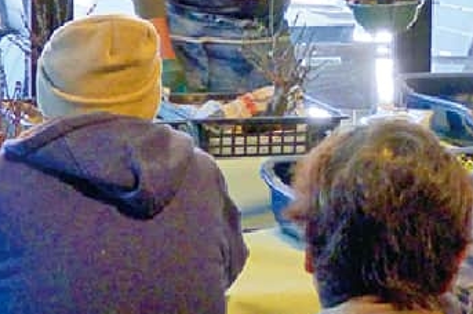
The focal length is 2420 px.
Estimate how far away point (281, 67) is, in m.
5.81
